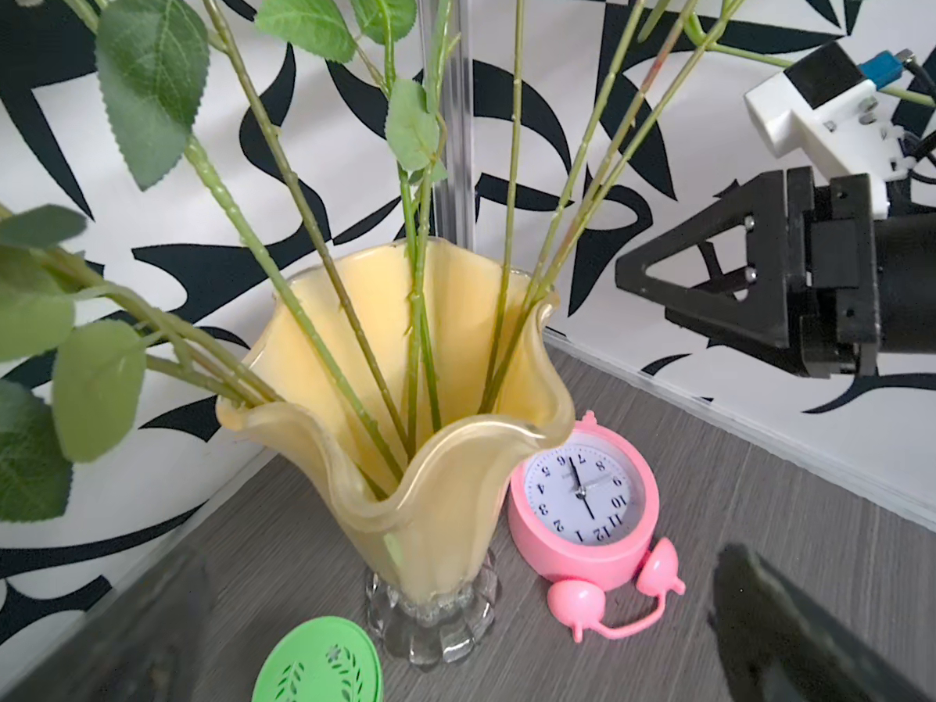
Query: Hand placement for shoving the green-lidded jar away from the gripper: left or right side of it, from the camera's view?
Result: Right
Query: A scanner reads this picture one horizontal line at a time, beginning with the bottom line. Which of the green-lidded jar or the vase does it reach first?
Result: The green-lidded jar
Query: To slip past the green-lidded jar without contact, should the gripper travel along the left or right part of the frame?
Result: Right
